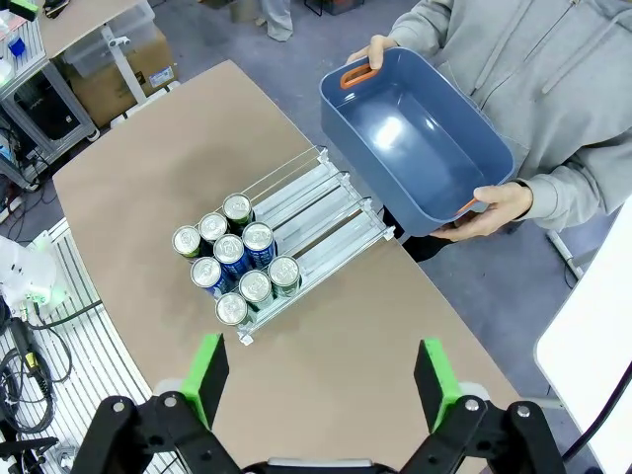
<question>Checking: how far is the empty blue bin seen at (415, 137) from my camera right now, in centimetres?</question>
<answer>57</answer>
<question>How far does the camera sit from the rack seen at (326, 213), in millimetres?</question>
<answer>752</answer>
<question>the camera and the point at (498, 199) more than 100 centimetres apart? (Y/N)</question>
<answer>N.</answer>
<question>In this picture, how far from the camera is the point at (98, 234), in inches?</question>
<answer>28</answer>
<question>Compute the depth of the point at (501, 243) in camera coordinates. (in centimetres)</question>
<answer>174</answer>
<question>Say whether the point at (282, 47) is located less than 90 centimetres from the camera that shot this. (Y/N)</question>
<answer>N.</answer>
